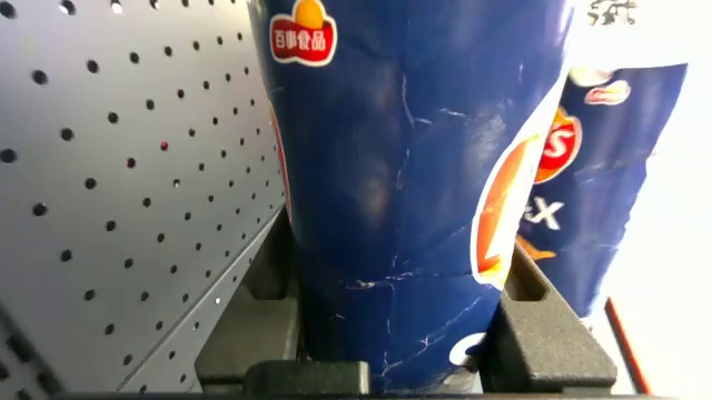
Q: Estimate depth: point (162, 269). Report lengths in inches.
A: 10.2in.
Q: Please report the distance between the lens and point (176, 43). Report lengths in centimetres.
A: 26.5cm.
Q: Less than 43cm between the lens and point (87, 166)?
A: Yes.
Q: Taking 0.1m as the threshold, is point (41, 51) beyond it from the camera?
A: Yes.
